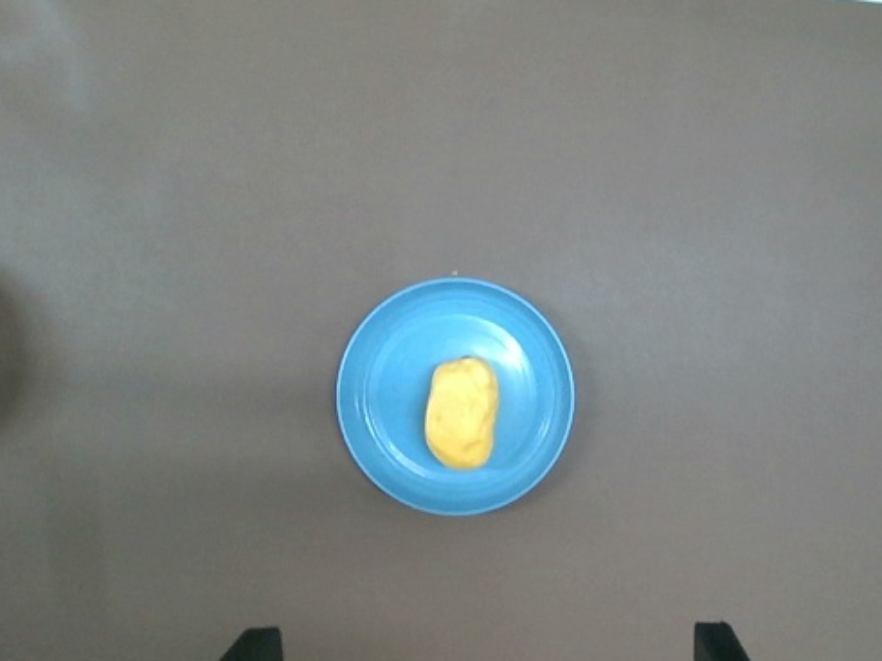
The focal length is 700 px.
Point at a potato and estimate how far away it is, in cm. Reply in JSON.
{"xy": [463, 413], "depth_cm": 54.5}
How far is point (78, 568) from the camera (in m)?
0.602
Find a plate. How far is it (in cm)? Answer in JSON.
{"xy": [378, 400], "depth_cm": 58.9}
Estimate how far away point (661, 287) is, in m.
0.593
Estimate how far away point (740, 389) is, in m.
0.597
